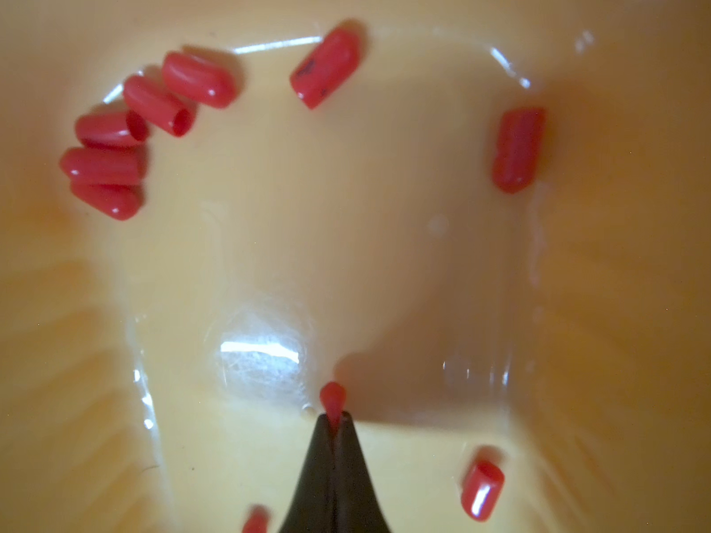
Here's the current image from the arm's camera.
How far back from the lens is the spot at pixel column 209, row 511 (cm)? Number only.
12
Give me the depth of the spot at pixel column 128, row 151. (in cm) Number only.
8
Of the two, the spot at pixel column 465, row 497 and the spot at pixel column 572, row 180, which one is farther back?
spot at pixel column 465, row 497
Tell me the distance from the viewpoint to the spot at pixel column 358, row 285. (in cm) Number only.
9
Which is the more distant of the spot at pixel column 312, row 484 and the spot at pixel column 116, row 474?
spot at pixel column 116, row 474
